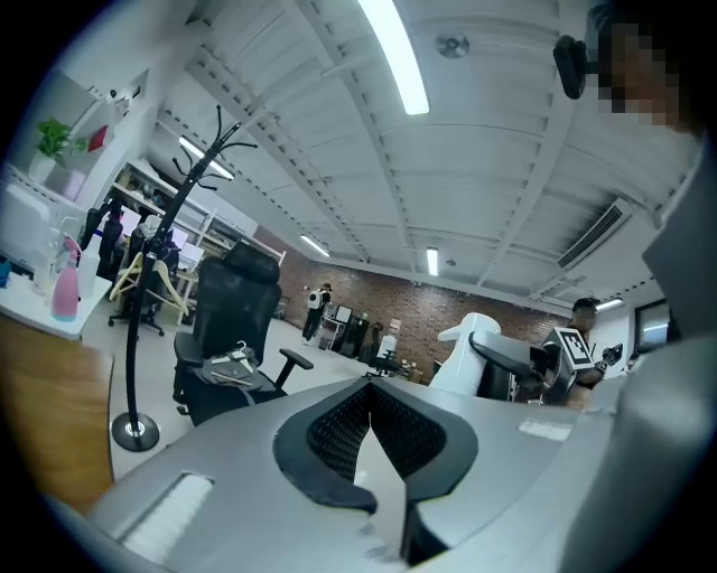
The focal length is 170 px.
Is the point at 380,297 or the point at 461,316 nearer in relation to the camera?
the point at 461,316

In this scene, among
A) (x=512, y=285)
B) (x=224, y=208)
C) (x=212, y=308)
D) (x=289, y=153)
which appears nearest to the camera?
(x=212, y=308)

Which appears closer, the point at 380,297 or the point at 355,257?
the point at 380,297

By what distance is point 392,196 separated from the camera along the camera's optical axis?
6.732 ft

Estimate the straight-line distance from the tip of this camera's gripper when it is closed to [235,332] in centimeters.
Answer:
94.4

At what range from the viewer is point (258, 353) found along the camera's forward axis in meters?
0.862

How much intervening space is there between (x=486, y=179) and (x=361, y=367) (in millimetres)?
3684

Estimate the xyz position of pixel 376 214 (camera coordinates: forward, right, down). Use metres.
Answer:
(2.792, 0.283, -1.287)

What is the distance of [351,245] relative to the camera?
4.032m

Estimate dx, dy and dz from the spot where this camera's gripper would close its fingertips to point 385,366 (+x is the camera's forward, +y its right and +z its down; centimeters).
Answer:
(261.7, 42.5, 130.0)

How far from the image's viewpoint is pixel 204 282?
2.044 ft

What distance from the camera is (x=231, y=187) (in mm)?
2658

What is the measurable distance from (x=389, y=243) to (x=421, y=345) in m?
2.436

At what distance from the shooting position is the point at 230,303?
0.727 meters

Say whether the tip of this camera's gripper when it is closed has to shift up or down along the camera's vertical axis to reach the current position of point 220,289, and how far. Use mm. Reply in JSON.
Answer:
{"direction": "up", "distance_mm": 47}

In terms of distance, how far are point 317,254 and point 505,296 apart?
521.3 centimetres

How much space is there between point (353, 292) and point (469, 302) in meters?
2.952

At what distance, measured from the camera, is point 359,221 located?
3.193 m

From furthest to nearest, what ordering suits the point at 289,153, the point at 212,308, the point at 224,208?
the point at 224,208, the point at 289,153, the point at 212,308

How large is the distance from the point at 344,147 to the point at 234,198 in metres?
2.724

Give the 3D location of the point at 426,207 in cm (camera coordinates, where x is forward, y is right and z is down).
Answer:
(222.1, 94.9, -116.8)

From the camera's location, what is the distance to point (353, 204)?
8.919 feet

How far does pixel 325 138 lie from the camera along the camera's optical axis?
155.9cm

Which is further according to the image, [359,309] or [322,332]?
[359,309]

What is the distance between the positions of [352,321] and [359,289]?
93.1cm

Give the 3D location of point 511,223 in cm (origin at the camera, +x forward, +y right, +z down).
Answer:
(167.6, 195.1, -84.1)

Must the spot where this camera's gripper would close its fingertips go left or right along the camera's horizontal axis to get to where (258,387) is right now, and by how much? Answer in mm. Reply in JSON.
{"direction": "left", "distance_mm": 504}
